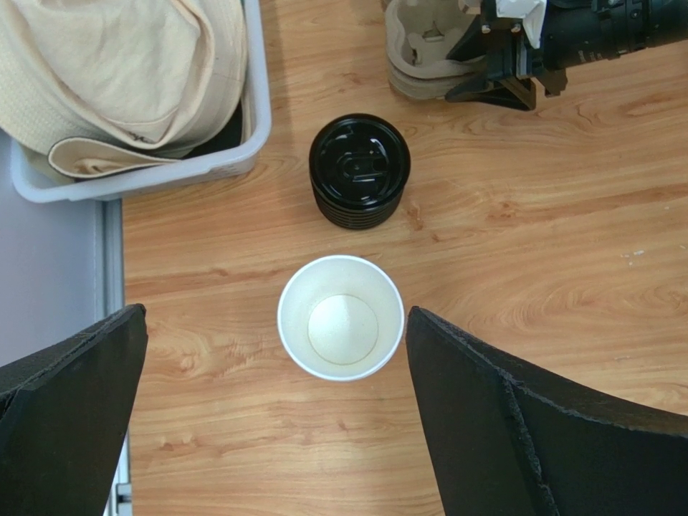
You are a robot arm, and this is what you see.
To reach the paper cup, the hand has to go right.
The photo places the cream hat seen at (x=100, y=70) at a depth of 14.1 in.
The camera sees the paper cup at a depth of 16.2 in.
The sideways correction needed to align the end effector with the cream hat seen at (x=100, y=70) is 5.4 in to the left.
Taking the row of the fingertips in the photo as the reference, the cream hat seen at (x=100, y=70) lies above it.
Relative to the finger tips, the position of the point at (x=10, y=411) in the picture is lower.
